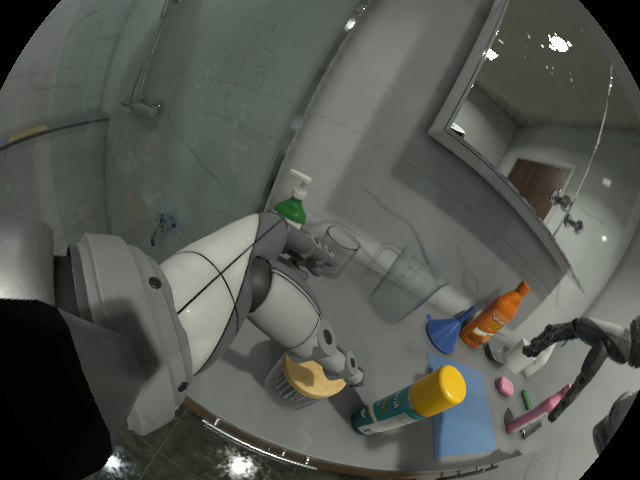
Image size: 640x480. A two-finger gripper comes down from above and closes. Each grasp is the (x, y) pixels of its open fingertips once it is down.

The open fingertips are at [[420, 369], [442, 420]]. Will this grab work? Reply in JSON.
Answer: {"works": true}

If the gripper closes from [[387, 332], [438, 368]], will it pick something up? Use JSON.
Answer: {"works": false, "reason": "misses"}

